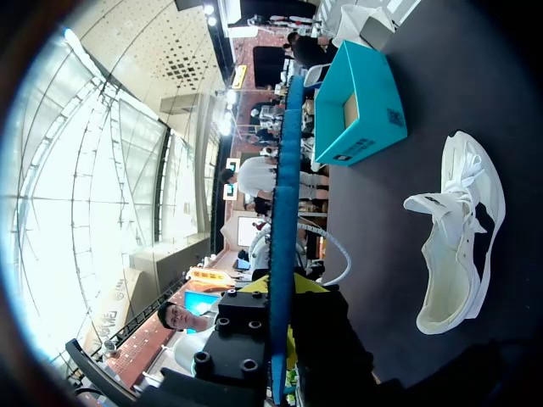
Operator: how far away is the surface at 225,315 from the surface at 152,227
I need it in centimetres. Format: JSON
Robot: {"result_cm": 656.7}
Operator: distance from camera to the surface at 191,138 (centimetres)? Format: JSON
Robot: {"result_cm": 545.1}
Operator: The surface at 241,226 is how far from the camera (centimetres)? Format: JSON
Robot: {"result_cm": 649.1}
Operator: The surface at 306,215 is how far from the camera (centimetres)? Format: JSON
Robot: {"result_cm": 277.5}
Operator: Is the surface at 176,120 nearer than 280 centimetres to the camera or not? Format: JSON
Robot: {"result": false}
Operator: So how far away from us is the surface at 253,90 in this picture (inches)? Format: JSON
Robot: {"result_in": 204.0}
